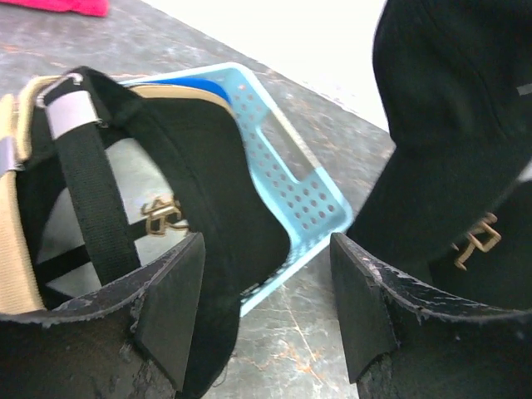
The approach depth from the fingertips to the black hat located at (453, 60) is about 3.4 inches.
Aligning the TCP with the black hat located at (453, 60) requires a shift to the right.
